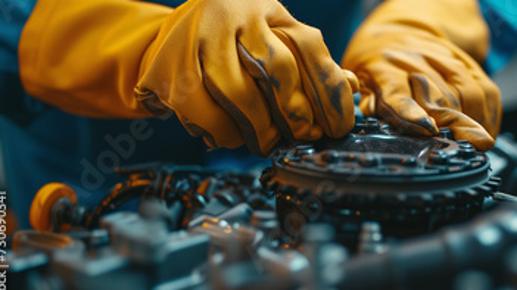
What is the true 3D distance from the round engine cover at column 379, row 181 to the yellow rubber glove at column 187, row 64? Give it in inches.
8.6 inches

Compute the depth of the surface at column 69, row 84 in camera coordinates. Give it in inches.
27.9 inches

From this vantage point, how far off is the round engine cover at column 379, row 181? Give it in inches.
18.4 inches

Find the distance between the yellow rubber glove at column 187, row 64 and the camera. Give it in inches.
23.4 inches

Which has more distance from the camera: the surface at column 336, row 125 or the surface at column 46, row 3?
the surface at column 46, row 3

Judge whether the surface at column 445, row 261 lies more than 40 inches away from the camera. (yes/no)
no

